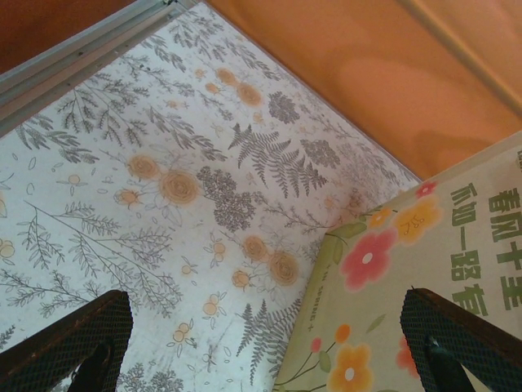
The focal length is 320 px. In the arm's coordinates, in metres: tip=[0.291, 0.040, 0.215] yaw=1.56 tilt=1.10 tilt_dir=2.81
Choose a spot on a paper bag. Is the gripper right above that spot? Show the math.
Paper bag: pixel (423, 260)
Spot straight below the gripper: (129, 355)
Offset right in the picture ≈ 0.167 m
Offset up in the picture ≈ 0.059 m
Picture right, in the arm's axes = (cos(yaw), sin(yaw)) = (cos(1.56), sin(1.56)) = (0.011, 1.000)
Picture up, in the arm's axes = (-sin(yaw), cos(yaw)) = (-1.000, 0.011)
Move = offset right · picture right + offset up · picture up = 0.167 · (0.011, 1.000) + 0.059 · (-1.000, 0.011) = (-0.057, 0.168) m
Target = tip + move = (0.291, 0.040) + (-0.057, 0.168) = (0.234, 0.208) m
Distance to move = √((-0.057)² + 0.168²) = 0.177 m
Lined up (within 0.02 m)? 0.177 ≥ 0.02, so no
